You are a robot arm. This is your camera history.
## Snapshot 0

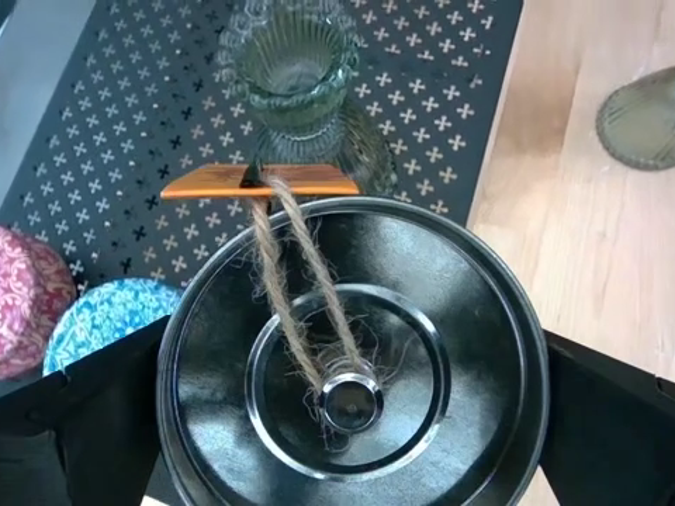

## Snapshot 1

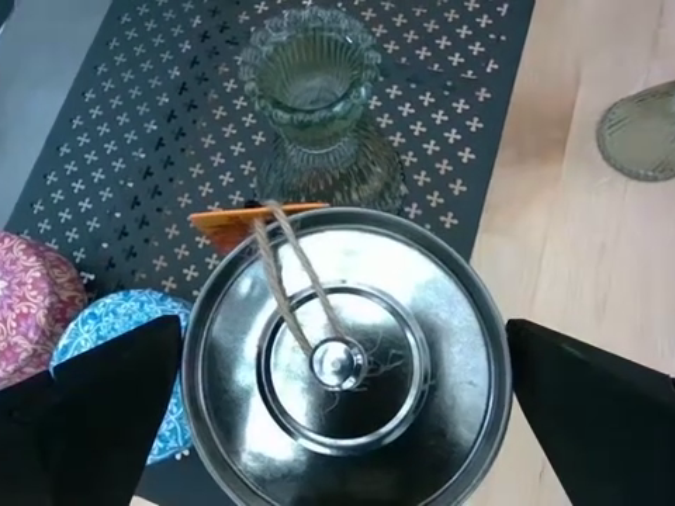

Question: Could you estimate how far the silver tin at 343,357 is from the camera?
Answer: 9.3cm

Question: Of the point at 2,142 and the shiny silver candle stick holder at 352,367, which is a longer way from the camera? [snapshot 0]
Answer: The point at 2,142

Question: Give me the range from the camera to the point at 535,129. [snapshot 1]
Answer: 36.9cm

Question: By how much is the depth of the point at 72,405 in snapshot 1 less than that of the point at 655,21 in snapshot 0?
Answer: 31.7cm

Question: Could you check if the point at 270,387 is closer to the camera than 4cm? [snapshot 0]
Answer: Nope

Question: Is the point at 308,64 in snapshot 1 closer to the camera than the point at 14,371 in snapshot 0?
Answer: Yep

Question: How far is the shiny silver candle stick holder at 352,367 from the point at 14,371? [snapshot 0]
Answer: 16.2cm

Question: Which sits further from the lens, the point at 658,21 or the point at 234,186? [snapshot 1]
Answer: The point at 658,21

